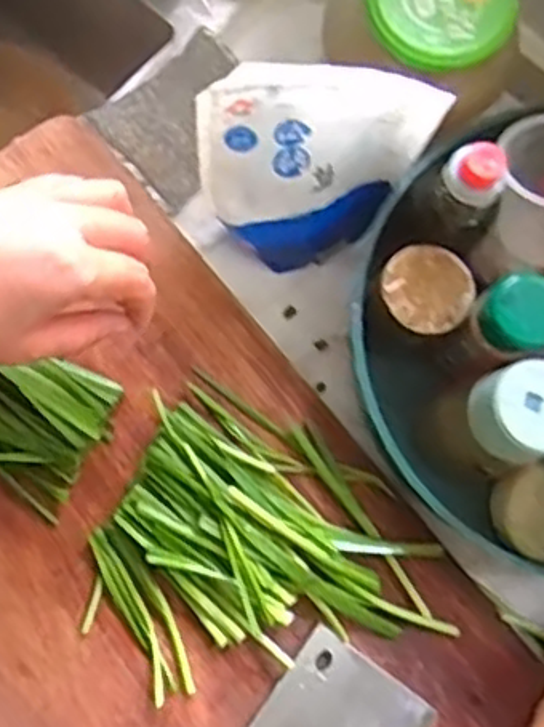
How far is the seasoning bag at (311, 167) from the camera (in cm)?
52.5
